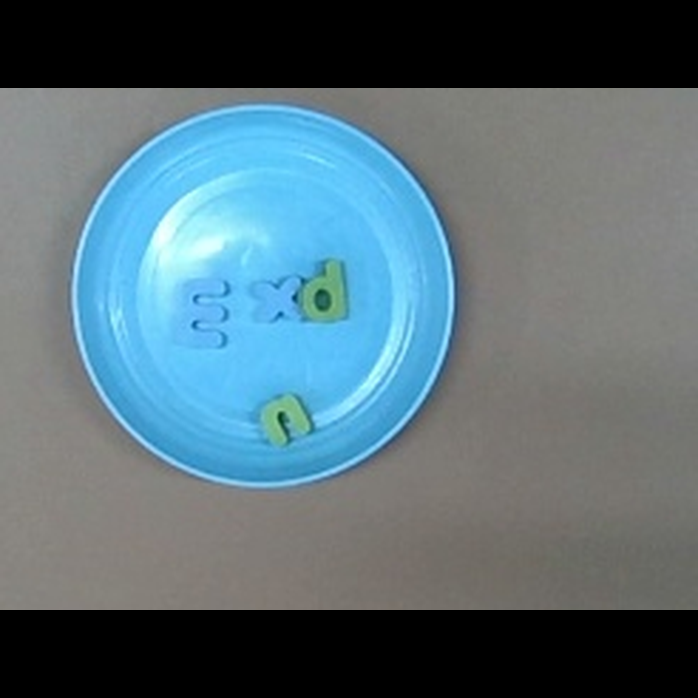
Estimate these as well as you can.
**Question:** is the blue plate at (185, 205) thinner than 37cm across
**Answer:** yes

